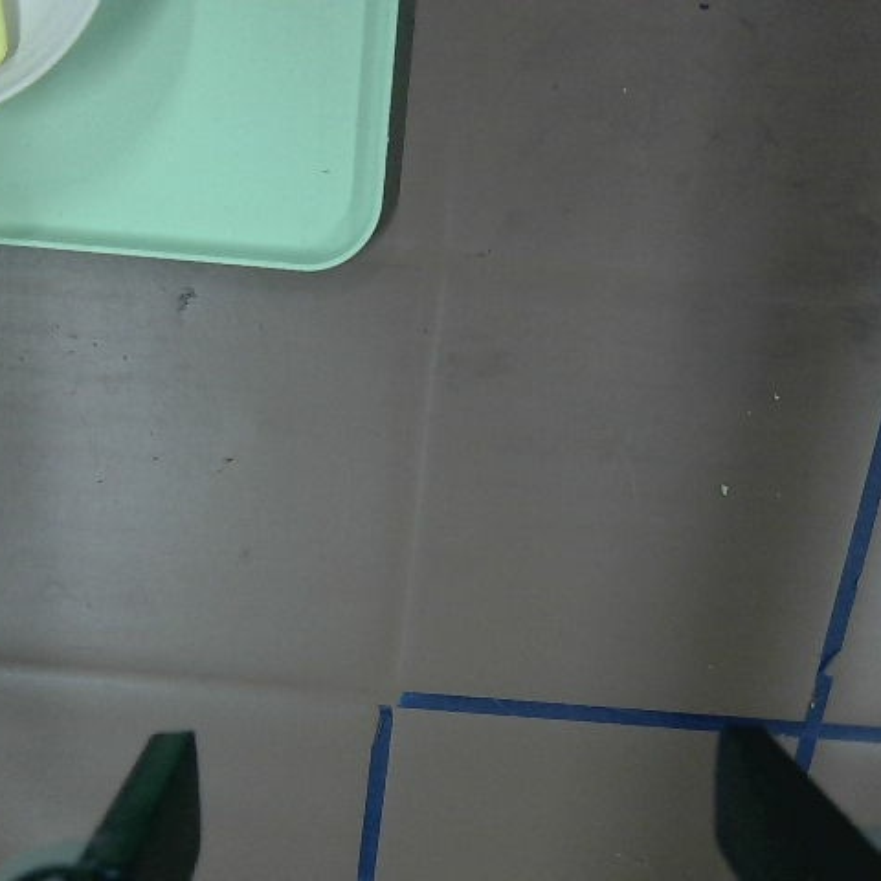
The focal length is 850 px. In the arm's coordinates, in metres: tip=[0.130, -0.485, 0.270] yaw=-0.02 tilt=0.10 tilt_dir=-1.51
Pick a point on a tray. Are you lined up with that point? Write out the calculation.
Tray: at (204, 129)
Spot straight below the gripper: (412, 449)
Error right in the picture ≈ -0.092 m
Error up in the picture ≈ 0.152 m
Picture right, in the arm's axes = (cos(yaw), sin(yaw)) = (cos(-0.02), sin(-0.02)) = (1.000, -0.020)
Picture up, in the arm's axes = (-sin(yaw), cos(yaw)) = (0.020, 1.000)
Move = error right · picture right + error up · picture up = -0.092 · (1.000, -0.020) + 0.152 · (0.020, 1.000) = (-0.089, 0.154) m
New position = tip + move = (0.130, -0.485) + (-0.089, 0.154) = (0.041, -0.331) m
Distance to move = √((-0.089)² + 0.154²) = 0.178 m
Lined up (within 0.02 m)? 0.178 ≥ 0.02, so no
